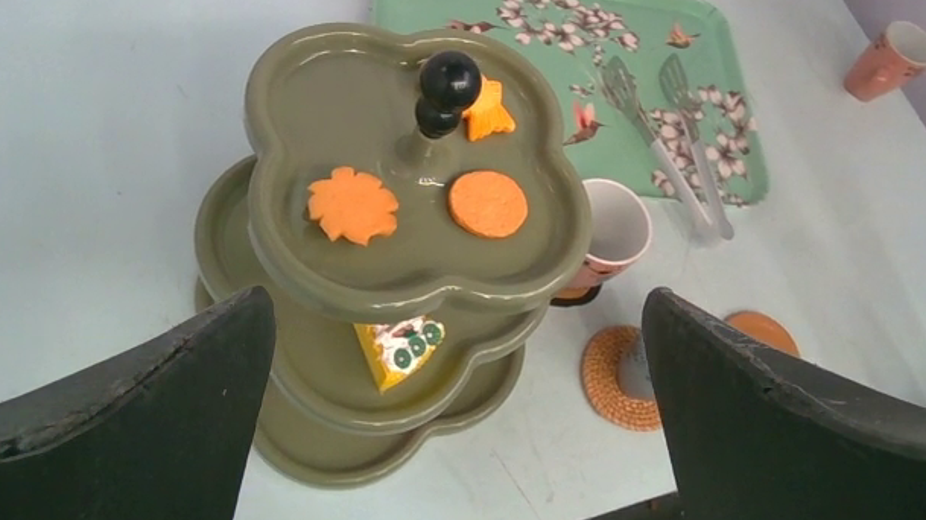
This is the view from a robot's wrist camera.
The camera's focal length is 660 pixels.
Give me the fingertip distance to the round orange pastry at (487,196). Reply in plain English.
Distance from the claw tips to the round orange pastry at (487,196) is estimated at 21 cm.
